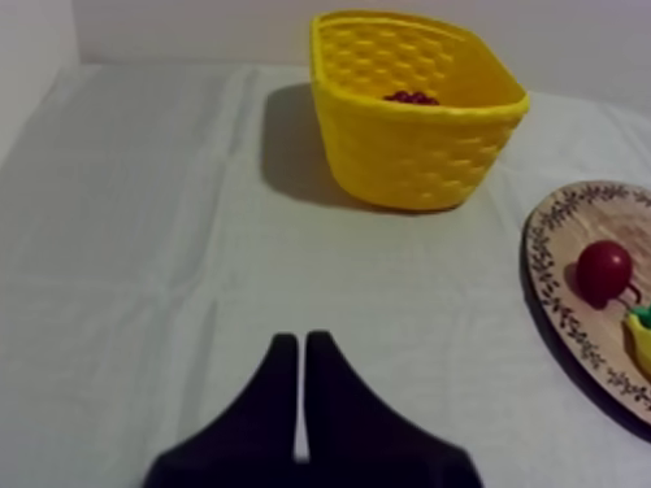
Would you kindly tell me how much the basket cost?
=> Sorry, the photo can't show its price.
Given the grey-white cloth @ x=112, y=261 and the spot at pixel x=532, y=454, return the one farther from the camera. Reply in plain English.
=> The grey-white cloth @ x=112, y=261, I'd say.
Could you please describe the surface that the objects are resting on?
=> They are resting on a flat surface covered with a pale, slightly creased cloth.
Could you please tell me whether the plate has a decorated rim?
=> Yes, it does.
